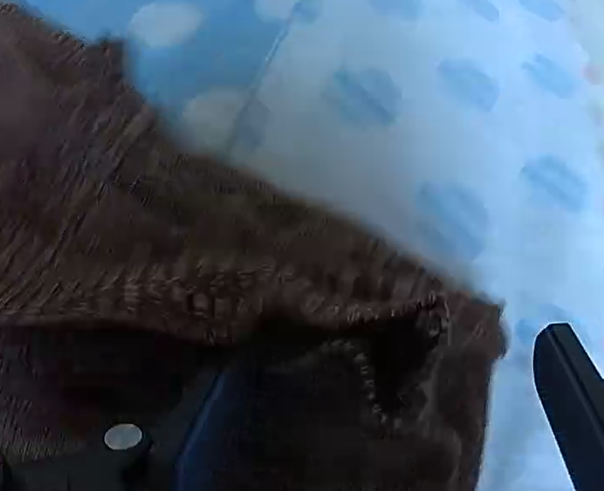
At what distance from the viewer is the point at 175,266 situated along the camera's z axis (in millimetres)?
133

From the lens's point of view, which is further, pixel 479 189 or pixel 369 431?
pixel 479 189

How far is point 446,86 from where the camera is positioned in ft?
0.685

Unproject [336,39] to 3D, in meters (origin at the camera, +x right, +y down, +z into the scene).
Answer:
(0.013, -0.085, 0.208)

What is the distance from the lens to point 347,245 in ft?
0.463

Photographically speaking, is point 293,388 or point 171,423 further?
point 293,388

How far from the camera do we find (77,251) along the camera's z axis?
0.436 feet

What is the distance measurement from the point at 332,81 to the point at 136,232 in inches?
3.91

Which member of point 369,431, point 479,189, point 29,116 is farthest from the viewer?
point 479,189

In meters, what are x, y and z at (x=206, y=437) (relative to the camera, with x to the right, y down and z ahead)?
(-0.017, 0.034, 0.088)

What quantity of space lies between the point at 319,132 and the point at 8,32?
0.412 feet

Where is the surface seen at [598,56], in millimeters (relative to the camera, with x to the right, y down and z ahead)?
(170, -109, 257)

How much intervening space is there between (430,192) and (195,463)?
0.422 feet

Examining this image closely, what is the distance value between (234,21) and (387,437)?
0.543 feet

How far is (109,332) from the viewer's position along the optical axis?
124 millimetres

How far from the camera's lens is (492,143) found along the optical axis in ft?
0.651

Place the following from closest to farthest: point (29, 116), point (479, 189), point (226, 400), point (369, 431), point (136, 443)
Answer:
point (136, 443)
point (226, 400)
point (369, 431)
point (29, 116)
point (479, 189)

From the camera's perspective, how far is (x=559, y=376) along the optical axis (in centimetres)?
9.1

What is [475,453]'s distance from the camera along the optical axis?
5.06 inches

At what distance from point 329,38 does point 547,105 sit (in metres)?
0.106

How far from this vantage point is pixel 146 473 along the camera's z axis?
0.244 ft

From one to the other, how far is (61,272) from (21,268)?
0.012 m

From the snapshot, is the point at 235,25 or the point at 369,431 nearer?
the point at 369,431
